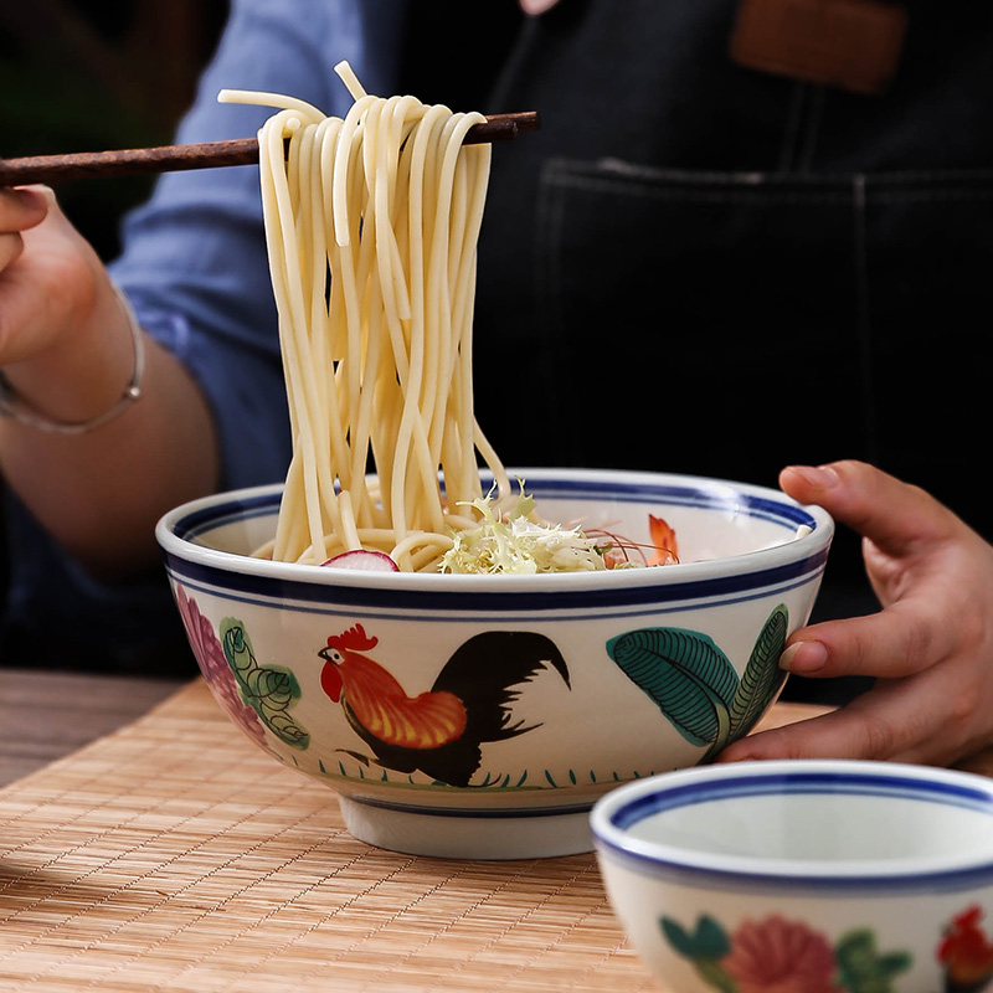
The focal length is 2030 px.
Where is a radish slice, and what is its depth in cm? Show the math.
Pixel: (364, 561)
Opposite edges: (322, 562), (399, 566)
Size in the image = √((399 - 322)² + (566 - 562)²) = 77 px
Physical size ≈ 2.3 cm
Distance = focal length · physical size / size in the image = 2030 · 2.3 / 77 = 60.6 cm
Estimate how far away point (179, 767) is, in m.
0.683
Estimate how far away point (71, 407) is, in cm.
84.2
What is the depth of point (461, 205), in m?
0.677
